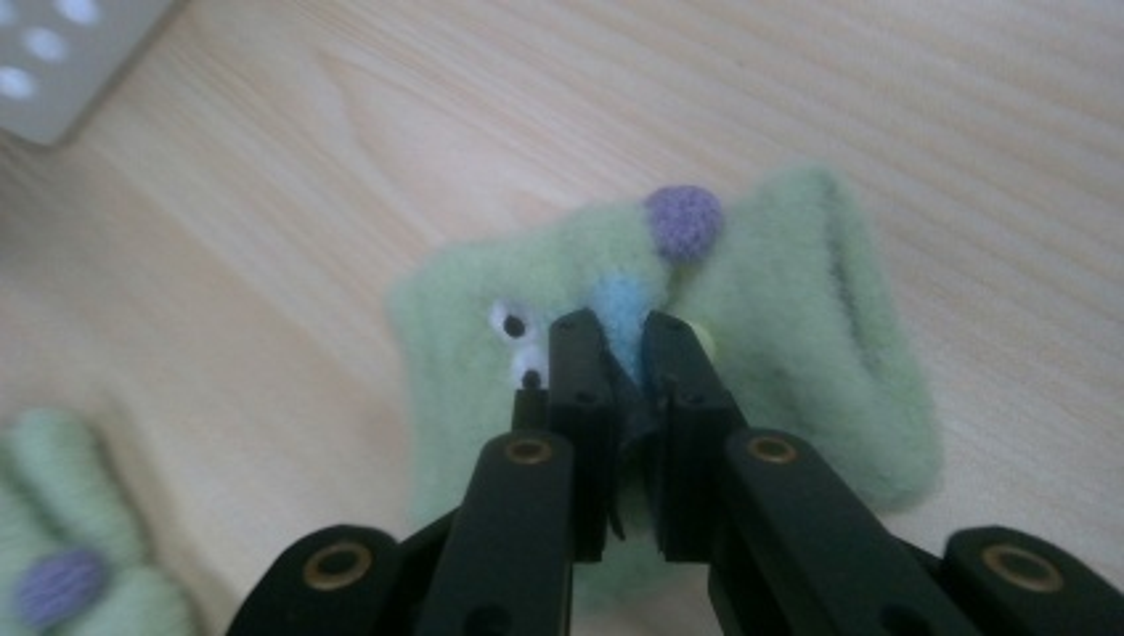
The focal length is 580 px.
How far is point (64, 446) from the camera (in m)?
0.169
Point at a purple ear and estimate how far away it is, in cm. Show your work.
Position in the image: (685, 208)
Edge pixels: (650, 230), (720, 216)
Apparent size = sqrt((720 - 650)**2 + (230 - 216)**2) = 71 px
Real size ~ 1.6 cm
Depth = focal length * real size / apparent size = 580 * 1.6 / 71 = 13.1 cm
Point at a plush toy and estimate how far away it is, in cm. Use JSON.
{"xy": [83, 589], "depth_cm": 15.5}
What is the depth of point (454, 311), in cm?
14.2
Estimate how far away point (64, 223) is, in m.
0.189
